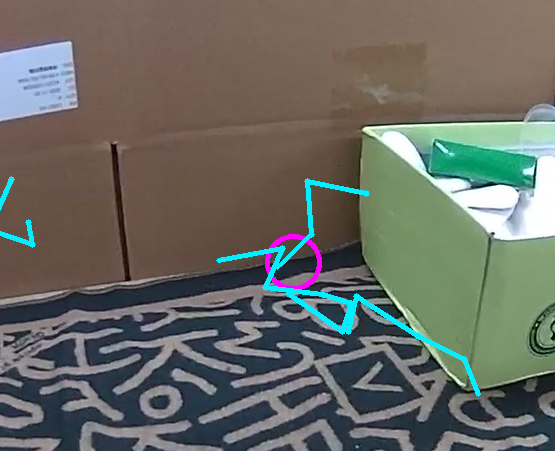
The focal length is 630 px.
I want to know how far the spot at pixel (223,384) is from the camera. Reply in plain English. Estimated at 0.297 m.
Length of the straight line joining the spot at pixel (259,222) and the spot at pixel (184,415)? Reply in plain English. The distance is about 0.167 m.
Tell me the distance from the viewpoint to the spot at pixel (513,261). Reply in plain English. Approximately 0.243 m.
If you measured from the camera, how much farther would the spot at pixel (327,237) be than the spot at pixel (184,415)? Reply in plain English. Roughly 0.159 m farther from the camera.
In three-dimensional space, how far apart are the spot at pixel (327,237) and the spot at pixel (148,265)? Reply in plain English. That's roughly 0.124 m.
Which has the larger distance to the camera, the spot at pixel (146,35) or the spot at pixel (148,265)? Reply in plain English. The spot at pixel (148,265), it's more distant.
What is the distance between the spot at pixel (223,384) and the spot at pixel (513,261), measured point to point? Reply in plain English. roughly 0.147 m
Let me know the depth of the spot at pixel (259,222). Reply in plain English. It's 0.415 m away.
